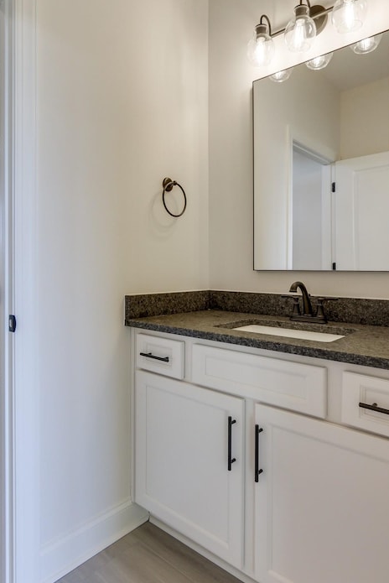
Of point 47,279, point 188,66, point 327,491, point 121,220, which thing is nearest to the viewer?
point 327,491

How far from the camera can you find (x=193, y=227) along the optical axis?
214cm

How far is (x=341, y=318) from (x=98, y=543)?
136 centimetres

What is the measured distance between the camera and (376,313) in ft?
5.44

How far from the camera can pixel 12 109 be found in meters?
1.31

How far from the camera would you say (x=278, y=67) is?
6.15 feet

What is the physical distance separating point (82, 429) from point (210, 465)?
0.52m

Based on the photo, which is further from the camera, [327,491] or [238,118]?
[238,118]

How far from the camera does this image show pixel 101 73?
1.60 meters

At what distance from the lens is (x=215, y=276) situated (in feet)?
7.31

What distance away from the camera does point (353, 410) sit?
1164mm

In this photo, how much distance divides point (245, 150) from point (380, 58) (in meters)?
0.70

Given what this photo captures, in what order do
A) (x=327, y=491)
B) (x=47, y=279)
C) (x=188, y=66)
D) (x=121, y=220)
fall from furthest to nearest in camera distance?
1. (x=188, y=66)
2. (x=121, y=220)
3. (x=47, y=279)
4. (x=327, y=491)

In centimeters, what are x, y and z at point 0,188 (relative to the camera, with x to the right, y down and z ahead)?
(-69, -37, 137)

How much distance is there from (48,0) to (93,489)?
1.91 meters

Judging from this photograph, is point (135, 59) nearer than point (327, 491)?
No

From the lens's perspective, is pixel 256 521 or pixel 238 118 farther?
pixel 238 118

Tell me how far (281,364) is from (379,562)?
55 cm

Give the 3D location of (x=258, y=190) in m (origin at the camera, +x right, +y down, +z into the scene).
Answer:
(0.32, -0.51, 1.99)

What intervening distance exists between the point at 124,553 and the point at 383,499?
3.58ft

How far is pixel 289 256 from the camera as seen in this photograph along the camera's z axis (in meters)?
1.90

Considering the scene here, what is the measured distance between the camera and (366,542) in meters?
1.16

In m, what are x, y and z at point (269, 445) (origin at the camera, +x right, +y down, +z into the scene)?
(0.24, 0.49, 1.35)
